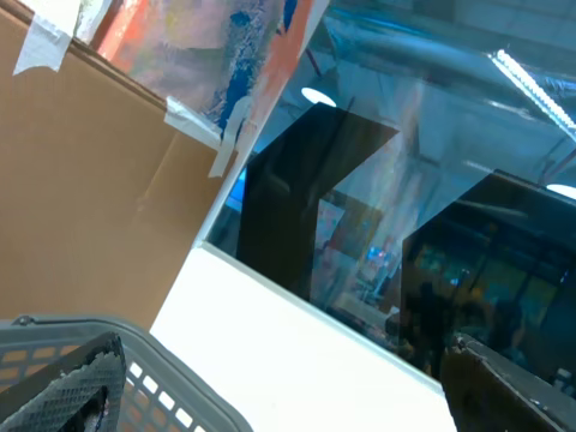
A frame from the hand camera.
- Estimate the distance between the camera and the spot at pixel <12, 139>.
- The camera is 475 mm from the spot at pixel <12, 139>.
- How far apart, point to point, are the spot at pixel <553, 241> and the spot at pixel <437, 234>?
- About 202 mm.
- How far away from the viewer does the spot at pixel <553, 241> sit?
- Roughly 721 mm from the viewpoint.
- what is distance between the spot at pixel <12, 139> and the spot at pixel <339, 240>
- Close to 611 mm.
